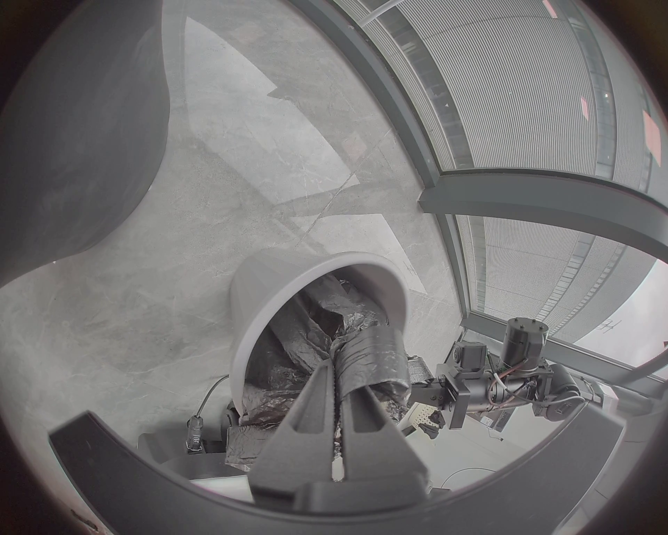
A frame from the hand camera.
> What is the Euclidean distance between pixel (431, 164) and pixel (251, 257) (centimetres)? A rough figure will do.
About 66 cm.
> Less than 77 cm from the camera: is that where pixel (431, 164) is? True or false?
True.
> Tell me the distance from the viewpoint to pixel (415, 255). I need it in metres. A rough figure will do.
About 0.67 m.
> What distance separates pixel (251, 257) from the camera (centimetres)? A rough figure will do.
About 31 cm.
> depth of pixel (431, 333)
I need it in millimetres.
About 1023 mm.
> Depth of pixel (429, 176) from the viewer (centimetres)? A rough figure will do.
About 57 cm.
